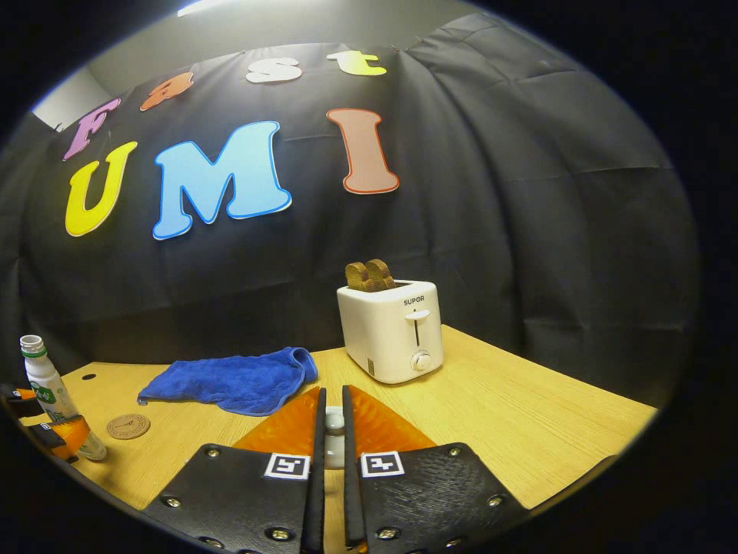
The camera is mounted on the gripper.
the white toaster @ <392, 331>/the point at <334, 275> farther from lens: point at <334, 275>
nearer item, the blue cloth @ <233, 381> vs the point at <212, 314>: blue cloth @ <233, 381>
closer: the point at <257, 244> or the point at <483, 425>: point at <483, 425>
